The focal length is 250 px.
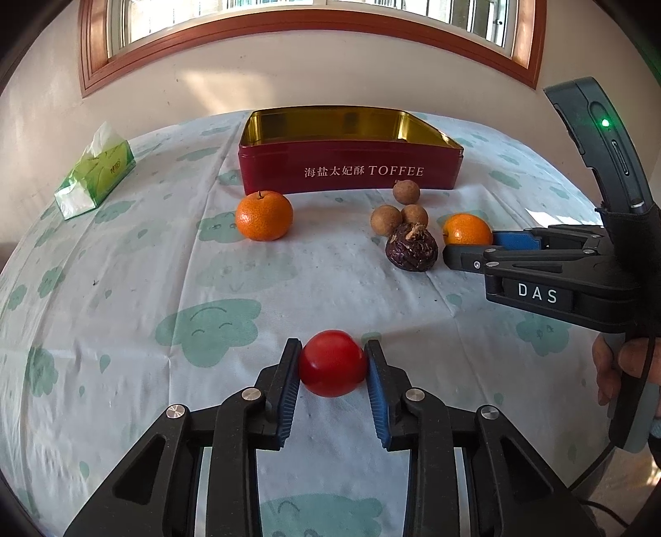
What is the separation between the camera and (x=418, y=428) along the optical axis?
63 millimetres

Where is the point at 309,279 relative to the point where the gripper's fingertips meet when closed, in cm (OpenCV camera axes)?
(-1.4, -3.5, 3.1)

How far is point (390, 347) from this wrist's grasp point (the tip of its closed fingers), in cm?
3.2

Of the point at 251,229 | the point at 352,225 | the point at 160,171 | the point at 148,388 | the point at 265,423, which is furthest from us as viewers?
the point at 160,171

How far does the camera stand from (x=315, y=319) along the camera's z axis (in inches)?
5.62

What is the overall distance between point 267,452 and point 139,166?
44.9 cm

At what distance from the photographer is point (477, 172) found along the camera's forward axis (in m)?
0.301

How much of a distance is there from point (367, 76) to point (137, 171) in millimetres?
611

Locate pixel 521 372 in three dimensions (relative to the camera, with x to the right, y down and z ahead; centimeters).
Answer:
(12.0, 5.9, 12.0)

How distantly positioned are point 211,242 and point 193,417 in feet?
0.477

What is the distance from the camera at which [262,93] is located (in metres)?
0.534

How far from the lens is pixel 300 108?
1.006 ft

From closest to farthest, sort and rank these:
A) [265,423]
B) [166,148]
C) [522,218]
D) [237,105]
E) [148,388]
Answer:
[265,423], [148,388], [522,218], [166,148], [237,105]

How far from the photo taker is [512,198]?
264 mm

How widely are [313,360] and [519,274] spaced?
0.098 m

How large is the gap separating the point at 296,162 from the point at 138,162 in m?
0.342

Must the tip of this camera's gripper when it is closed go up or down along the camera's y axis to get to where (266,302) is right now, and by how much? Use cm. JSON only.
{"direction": "up", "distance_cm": 2.1}

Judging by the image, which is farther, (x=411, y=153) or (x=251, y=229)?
(x=411, y=153)

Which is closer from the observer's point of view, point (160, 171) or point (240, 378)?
point (240, 378)

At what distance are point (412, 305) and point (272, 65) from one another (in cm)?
69.5

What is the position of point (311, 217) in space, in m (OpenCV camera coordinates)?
(-0.017, -0.051, 0.204)

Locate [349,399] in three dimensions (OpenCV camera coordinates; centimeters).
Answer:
(0.8, 5.8, 11.4)

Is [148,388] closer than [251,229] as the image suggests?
Yes

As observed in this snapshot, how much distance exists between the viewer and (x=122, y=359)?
113 mm

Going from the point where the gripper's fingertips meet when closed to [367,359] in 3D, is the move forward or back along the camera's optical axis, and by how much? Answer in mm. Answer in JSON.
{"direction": "back", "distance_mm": 22}

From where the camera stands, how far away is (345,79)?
1.751ft

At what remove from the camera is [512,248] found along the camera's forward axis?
15.8 cm
